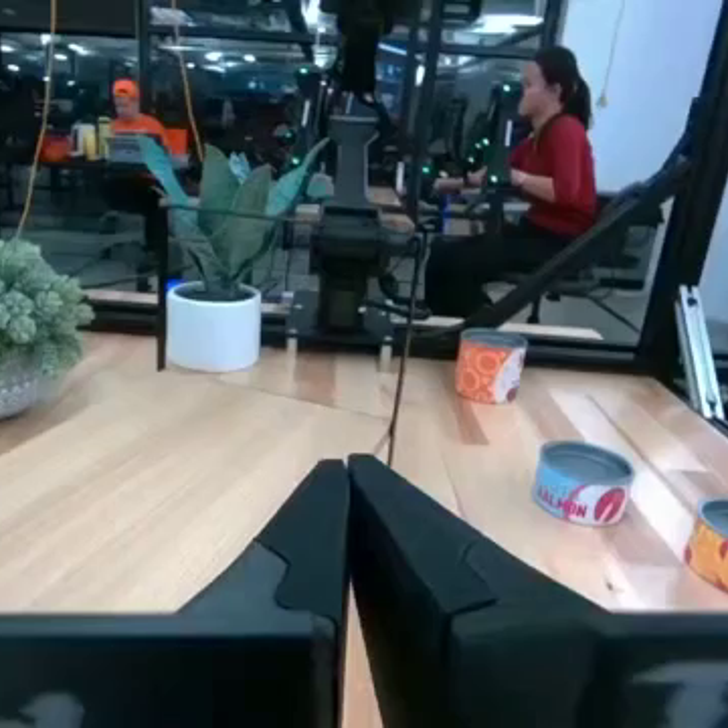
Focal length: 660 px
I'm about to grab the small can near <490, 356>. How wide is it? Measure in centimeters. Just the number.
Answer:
6.1
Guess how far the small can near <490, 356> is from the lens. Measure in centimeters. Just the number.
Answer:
62.8
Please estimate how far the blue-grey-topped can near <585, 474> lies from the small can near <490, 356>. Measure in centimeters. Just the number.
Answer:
19.9
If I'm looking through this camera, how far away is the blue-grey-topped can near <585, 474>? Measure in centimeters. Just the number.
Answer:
44.8
